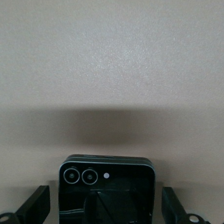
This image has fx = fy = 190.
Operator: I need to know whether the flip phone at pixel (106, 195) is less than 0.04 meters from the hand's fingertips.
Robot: yes
